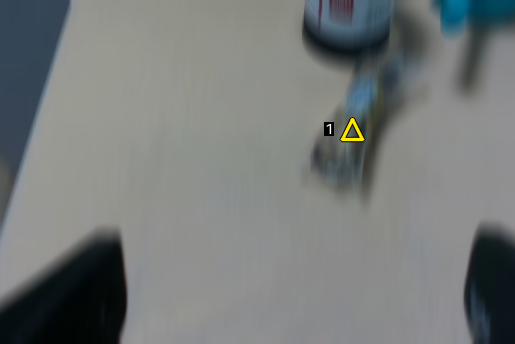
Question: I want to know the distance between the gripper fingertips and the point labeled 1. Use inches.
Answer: Around 10.8 inches.

